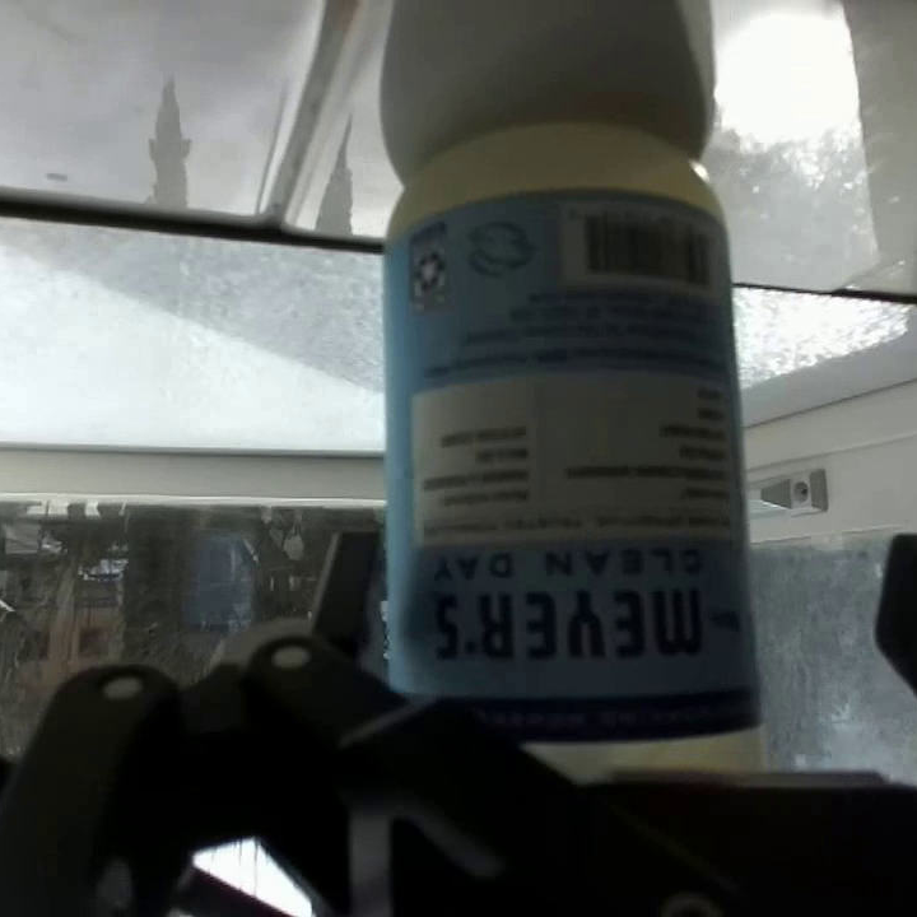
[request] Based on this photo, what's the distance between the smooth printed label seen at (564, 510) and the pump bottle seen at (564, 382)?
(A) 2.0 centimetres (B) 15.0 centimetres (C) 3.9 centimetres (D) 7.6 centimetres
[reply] A
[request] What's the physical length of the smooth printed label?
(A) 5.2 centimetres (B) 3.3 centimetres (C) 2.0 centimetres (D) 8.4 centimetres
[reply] D
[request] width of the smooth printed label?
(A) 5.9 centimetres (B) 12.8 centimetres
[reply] A
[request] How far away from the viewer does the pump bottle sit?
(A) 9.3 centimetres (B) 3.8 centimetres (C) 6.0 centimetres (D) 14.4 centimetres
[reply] D
